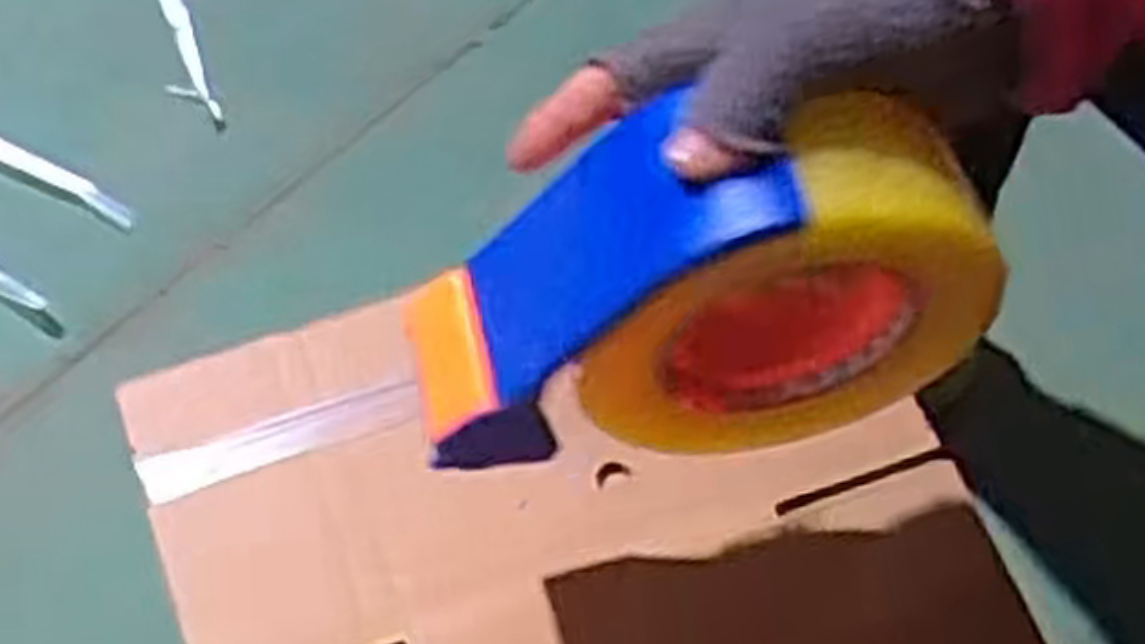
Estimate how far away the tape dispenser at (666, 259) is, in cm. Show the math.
Edge pixels: (403, 302), (1007, 267)
Actual span ≈ 18.6 cm
Span in the image = √((1007 - 403)² + (302 - 267)²) = 605 px
Focal length ≈ 1420 px
Depth = focal length · actual span / span in the image = 1420 · 18.6 / 605 = 43.7 cm
